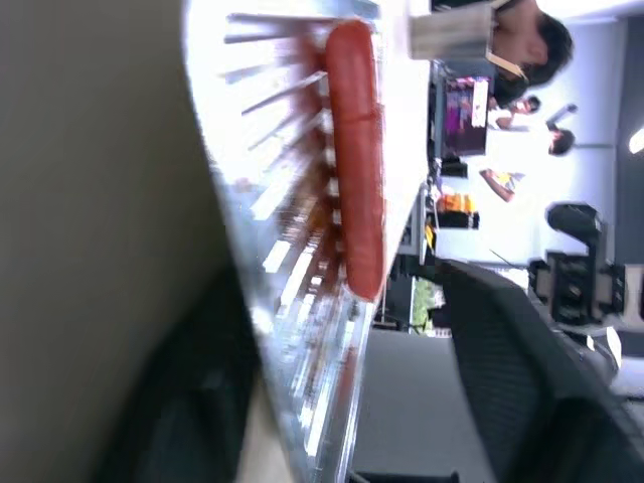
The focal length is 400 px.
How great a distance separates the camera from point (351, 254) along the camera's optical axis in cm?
14.2

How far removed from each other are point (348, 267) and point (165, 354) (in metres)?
0.089

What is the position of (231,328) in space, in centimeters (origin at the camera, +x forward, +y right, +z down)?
(6.7, -1.5, 1.5)

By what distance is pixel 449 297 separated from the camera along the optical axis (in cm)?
9.1

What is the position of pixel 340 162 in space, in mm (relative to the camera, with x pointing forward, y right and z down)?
(126, 6, -25)

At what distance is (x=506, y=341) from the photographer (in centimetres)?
6.6

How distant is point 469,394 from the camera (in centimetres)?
8.3

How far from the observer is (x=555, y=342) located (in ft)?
0.208

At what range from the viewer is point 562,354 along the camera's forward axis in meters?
0.062

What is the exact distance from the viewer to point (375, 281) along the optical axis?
147mm

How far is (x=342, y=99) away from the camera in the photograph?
116mm

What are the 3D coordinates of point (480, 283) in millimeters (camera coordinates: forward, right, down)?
(76, 30, 8)

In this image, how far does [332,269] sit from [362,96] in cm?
5.8

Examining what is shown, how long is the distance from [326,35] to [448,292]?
0.261ft

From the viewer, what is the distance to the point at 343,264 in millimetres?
151
